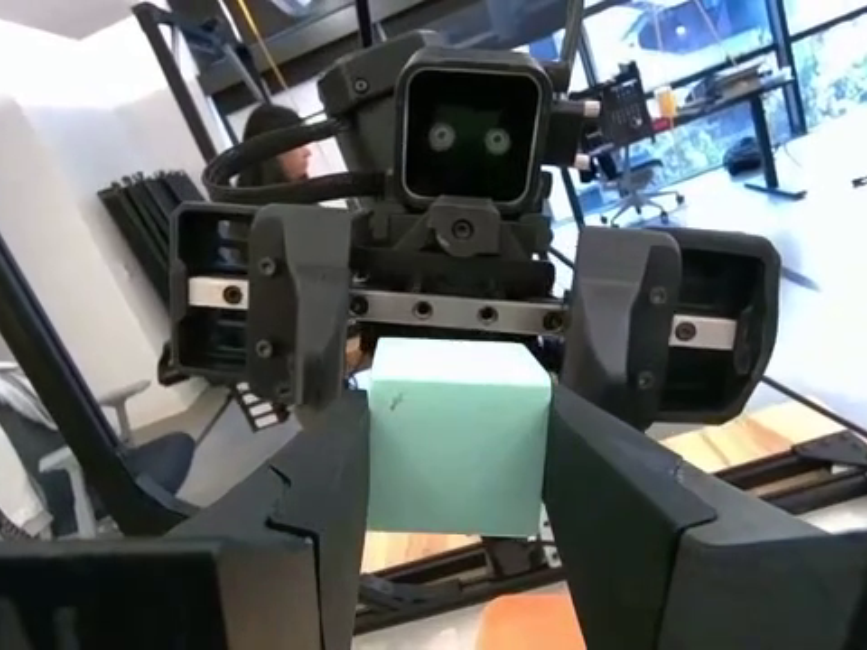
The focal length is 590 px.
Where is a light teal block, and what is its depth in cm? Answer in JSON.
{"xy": [459, 390], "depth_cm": 10.1}
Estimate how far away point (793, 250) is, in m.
3.280
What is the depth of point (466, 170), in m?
0.191
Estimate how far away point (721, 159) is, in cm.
462.3
